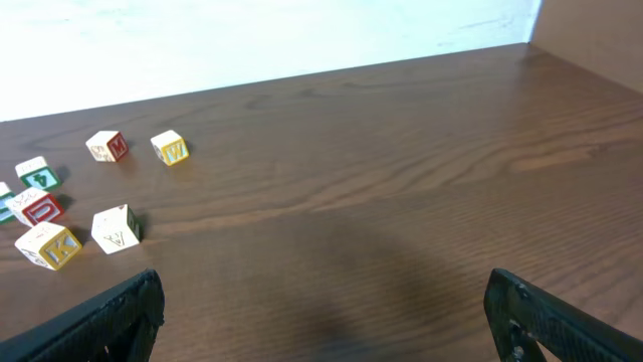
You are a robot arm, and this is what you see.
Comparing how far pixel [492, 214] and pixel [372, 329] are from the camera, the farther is pixel [492, 214].
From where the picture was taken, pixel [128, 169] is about 41.3 cm away.
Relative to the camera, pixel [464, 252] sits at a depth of 28.0 cm.
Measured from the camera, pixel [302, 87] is 55.6 cm away.
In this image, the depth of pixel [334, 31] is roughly 56.1 cm.
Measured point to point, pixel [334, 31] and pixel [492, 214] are 40.7 cm apart.
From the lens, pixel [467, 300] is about 24.8 cm away.
